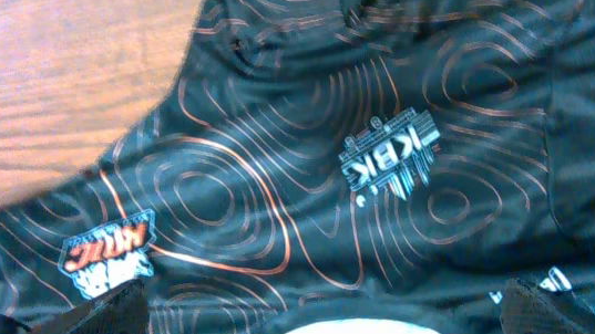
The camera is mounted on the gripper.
> Should the hand be moved left or right to match up with the black jersey at (404, 146)?
right
> Determine the axial distance between the fingertips and the black jersey at (404, 146).
~19.9 cm
